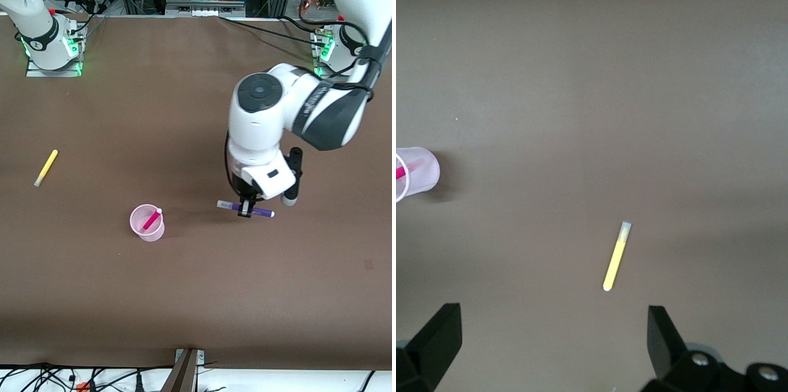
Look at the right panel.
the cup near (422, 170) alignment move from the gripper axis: left by 24.3cm / up by 6.3cm
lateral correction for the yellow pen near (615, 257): right
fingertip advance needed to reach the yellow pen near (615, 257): 39.8cm
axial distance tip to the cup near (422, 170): 36.8cm
